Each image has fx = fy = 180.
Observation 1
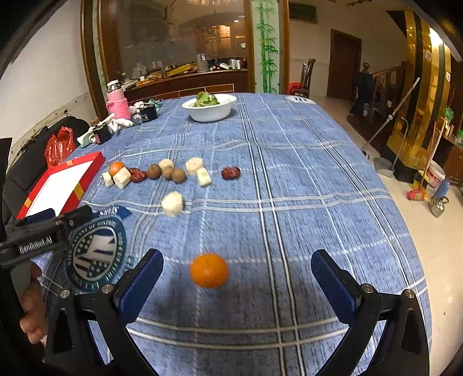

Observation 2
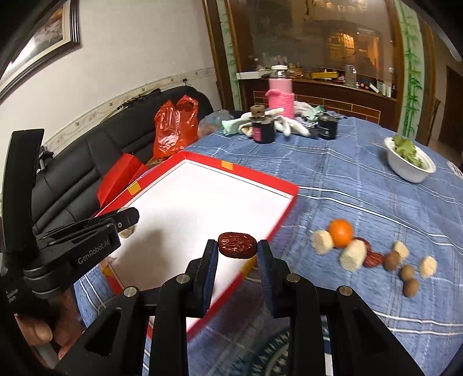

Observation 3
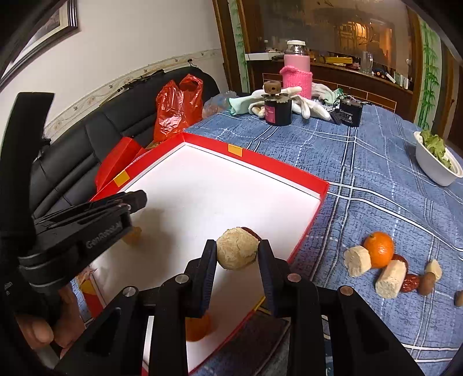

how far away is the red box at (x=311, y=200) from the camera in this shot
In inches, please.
7.6

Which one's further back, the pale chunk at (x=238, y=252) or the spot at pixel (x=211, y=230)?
spot at pixel (x=211, y=230)

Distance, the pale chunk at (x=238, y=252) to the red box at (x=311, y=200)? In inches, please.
5.0

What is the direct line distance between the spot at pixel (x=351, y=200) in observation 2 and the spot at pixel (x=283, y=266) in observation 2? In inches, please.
8.6

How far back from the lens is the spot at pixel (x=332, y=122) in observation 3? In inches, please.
12.4

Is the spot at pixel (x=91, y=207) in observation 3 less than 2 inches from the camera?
Nope

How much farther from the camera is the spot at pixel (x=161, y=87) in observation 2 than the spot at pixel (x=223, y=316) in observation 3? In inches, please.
42.6

